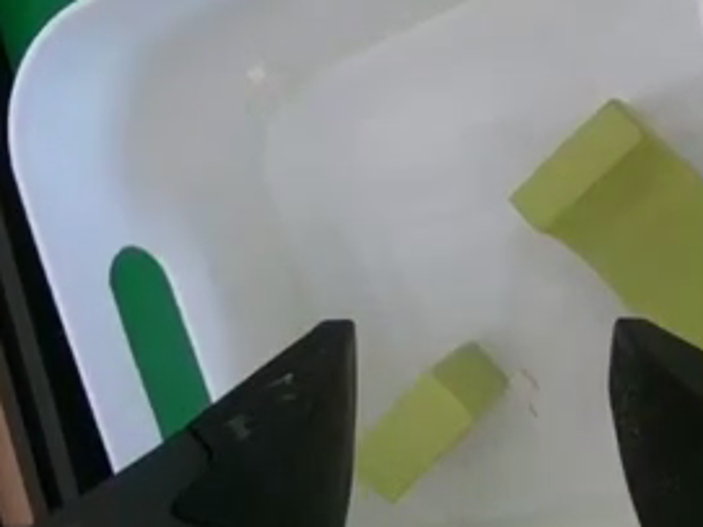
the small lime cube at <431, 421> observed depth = 18.8 centimeters.
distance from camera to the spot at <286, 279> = 22.5 centimeters.
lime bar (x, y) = <673, 242>
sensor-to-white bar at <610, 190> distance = White bar not found.
